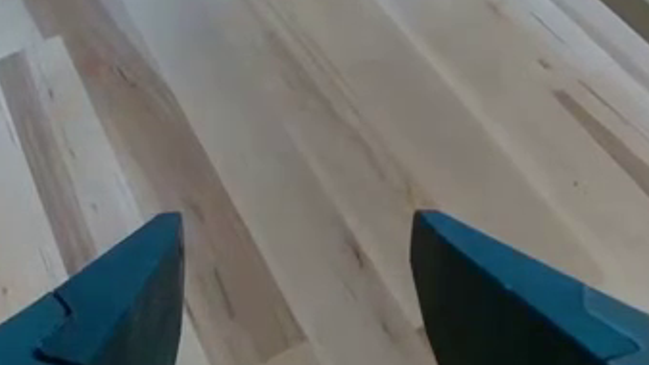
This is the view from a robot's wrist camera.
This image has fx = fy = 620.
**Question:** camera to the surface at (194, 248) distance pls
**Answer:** 30.1 cm.

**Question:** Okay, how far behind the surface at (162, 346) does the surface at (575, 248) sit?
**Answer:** 22.3 cm.

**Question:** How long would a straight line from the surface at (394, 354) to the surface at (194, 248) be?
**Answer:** 10.3 cm.

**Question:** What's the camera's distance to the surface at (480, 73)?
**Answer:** 35.2 cm.

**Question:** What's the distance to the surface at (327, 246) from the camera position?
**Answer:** 30.5 cm.

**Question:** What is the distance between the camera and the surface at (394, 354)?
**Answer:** 28.4 cm.

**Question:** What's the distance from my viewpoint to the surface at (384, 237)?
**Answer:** 30.8 cm.

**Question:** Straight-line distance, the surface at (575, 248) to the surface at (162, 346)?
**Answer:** 26.2 cm.

